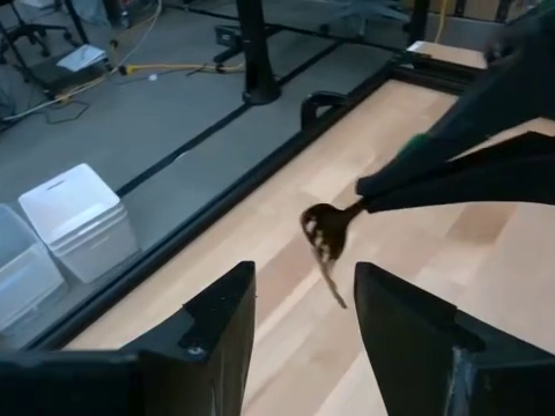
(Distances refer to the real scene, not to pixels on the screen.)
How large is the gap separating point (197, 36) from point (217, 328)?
3.80 m

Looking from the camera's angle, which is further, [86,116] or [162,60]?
[162,60]

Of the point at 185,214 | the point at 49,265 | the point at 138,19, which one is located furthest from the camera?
the point at 138,19

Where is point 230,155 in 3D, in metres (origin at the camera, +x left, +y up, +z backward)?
(0.265, 0.294, -2.092)

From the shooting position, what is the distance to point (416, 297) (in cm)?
7.7

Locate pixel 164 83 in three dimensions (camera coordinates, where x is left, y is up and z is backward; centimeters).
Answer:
(85.6, 93.9, -279.4)

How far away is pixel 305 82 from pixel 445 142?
103.99 inches

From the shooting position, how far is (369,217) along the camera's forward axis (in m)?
0.48

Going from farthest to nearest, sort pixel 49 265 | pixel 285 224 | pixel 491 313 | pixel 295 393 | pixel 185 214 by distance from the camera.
pixel 185 214
pixel 49 265
pixel 285 224
pixel 491 313
pixel 295 393

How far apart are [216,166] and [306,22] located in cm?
208.8

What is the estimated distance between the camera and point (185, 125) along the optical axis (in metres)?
2.36

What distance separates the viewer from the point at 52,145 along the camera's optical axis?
2.29 m

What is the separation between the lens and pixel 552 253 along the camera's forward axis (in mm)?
421

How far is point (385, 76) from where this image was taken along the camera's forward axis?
28.06 inches

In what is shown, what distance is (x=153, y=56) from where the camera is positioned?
10.480ft

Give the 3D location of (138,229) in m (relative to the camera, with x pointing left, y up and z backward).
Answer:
(0.654, -0.100, -1.719)

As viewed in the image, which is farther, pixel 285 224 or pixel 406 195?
pixel 285 224

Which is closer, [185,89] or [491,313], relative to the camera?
[491,313]

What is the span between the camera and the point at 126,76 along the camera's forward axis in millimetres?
2947

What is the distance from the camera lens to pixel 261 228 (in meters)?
0.48

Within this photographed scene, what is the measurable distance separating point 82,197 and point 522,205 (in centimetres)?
144.8

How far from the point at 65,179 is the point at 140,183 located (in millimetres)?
468

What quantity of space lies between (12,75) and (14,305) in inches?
103.66
